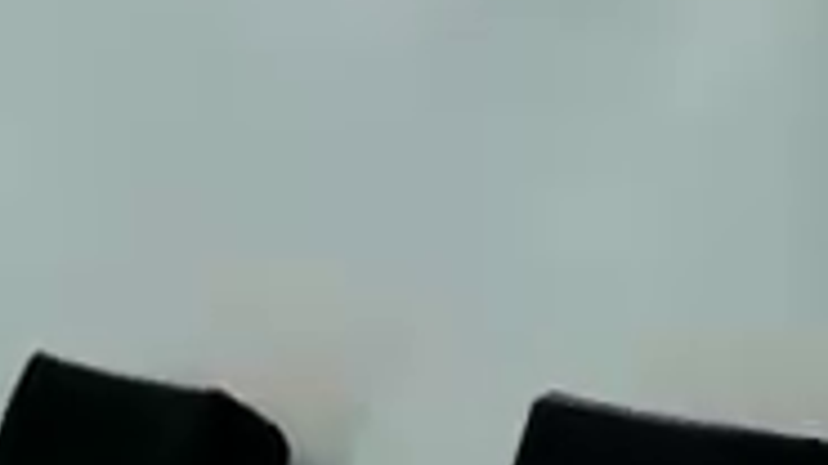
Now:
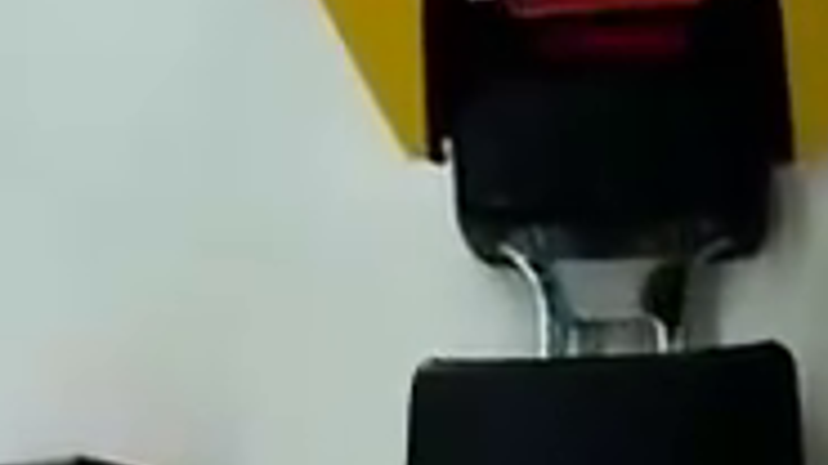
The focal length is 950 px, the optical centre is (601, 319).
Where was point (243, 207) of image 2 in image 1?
[420, 218]
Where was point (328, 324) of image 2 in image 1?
[472, 338]
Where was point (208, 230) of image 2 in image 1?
[382, 230]
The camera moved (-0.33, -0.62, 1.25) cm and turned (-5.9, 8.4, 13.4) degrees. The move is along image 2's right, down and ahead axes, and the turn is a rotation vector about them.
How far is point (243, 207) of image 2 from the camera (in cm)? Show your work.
Match in image 1: (420, 218)
Lens distortion: too large to triangulate
Depth ≈ 16.3 cm
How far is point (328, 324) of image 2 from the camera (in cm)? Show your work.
Match in image 1: (472, 338)
Lens distortion: small
With the camera's turn undone = (472, 338) rotated by (5.9, -8.4, -13.4) degrees = (324, 287)
Parallax in y = 287 − 324 = -37 px
Pixels from centre = 287 − 319 = -32 px
Depth = (focal length × move down − pixels from centre × move ahead) ÷ parallax = (950 × (-0.62) − (-32) × 1.25) ÷ (-37) = (-589 − (-40)) ÷ (-37) = -549 ÷ (-37) = 14.8 cm
